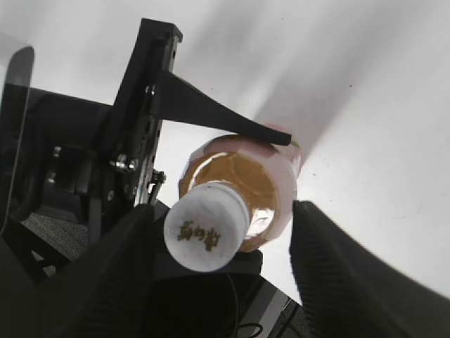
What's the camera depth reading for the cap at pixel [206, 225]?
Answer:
123 millimeters
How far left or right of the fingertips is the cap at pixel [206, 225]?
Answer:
Left: 6 millimeters
